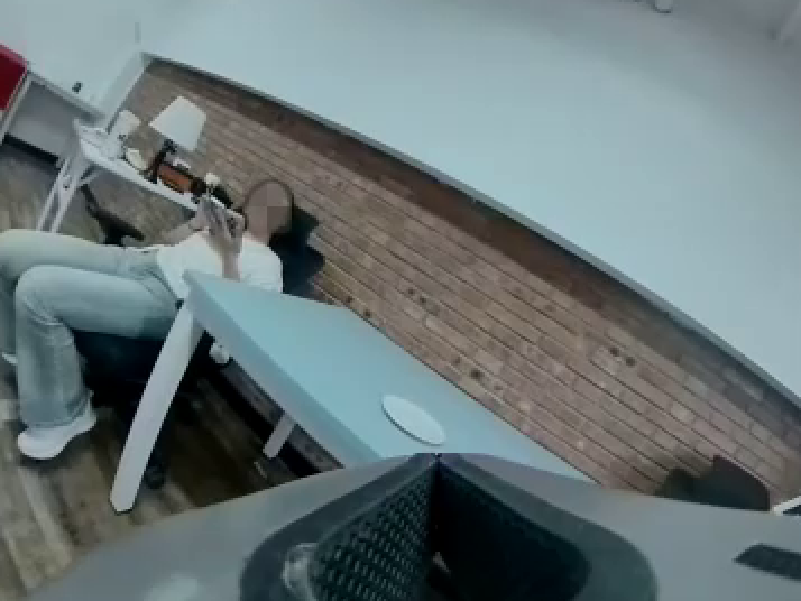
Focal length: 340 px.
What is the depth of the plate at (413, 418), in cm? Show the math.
Actual size ~ 16.0 cm
Opposite edges: (383, 397), (444, 443)
Apparent size = sqrt((444 - 383)**2 + (443 - 397)**2) = 76 px
Distance = focal length * actual size / apparent size = 340 * 16.0 / 76 = 71.6 cm
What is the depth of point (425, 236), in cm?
139.8
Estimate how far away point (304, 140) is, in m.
1.649
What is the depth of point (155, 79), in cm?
225.8
